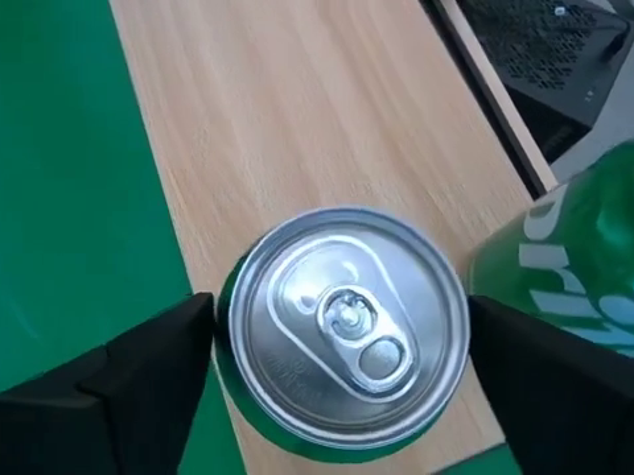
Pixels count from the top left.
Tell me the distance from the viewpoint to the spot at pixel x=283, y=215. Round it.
about 23 cm
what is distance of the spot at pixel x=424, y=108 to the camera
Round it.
about 26 cm
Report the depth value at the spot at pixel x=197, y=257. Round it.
about 22 cm
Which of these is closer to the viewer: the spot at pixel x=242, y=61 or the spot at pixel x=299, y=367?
the spot at pixel x=299, y=367
